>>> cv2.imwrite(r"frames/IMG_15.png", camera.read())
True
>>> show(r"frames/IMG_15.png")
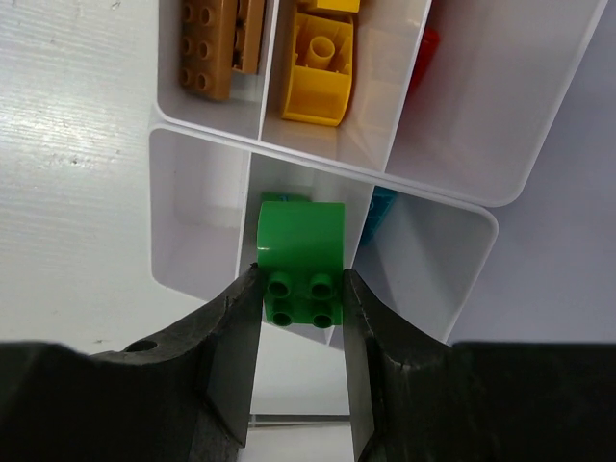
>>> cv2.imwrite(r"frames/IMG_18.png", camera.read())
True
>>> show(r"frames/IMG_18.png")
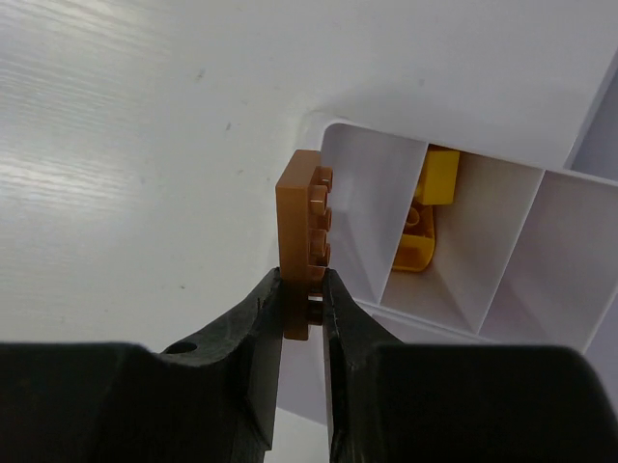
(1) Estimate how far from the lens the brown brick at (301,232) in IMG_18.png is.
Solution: I'd say 122 mm.
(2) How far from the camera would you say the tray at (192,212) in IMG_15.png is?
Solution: 270 mm from the camera.
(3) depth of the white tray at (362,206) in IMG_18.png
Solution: Roughly 255 mm from the viewpoint.
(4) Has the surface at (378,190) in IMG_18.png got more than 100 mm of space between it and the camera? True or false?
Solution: True
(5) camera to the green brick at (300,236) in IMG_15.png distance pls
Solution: Roughly 142 mm.
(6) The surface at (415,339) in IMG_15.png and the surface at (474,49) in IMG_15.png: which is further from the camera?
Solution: the surface at (474,49) in IMG_15.png
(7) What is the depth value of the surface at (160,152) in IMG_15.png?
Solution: 192 mm.
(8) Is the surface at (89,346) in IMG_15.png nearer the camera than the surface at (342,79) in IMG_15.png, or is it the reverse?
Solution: It looks like the surface at (342,79) in IMG_15.png is nearer.
